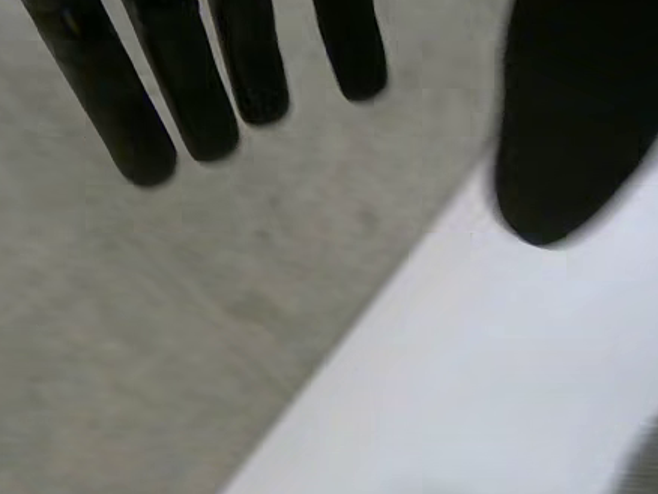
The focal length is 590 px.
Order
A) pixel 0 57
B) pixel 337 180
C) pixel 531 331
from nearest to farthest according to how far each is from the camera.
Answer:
pixel 531 331, pixel 0 57, pixel 337 180

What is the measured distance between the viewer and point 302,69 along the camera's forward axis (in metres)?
0.704

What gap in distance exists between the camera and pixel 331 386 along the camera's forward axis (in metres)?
0.609

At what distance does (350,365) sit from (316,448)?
10.5 cm

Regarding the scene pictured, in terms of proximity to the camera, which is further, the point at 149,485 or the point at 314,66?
the point at 314,66

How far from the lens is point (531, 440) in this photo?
35.2 cm

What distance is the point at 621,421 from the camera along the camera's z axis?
317 mm

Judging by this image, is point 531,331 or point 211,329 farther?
point 211,329

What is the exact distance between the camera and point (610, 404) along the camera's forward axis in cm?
33.0

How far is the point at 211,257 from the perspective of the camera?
628 mm

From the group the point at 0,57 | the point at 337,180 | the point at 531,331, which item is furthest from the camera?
the point at 337,180

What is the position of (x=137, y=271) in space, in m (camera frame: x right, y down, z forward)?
(-0.192, 0.024, 0.593)

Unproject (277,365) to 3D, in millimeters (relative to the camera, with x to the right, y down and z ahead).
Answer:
(-56, 128, 647)

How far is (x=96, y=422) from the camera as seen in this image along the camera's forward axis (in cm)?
56.1

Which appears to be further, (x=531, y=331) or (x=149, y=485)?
(x=149, y=485)

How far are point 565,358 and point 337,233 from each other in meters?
0.357

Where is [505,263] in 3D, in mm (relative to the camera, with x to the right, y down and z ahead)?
(161, 15, 540)

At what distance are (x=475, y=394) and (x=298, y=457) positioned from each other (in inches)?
7.78

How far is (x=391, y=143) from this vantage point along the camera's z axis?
2.460 feet

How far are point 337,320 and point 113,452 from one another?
0.881 ft

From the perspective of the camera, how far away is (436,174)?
77.6cm

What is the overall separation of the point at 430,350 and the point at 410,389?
44 millimetres

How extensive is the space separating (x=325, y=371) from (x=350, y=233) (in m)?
0.165
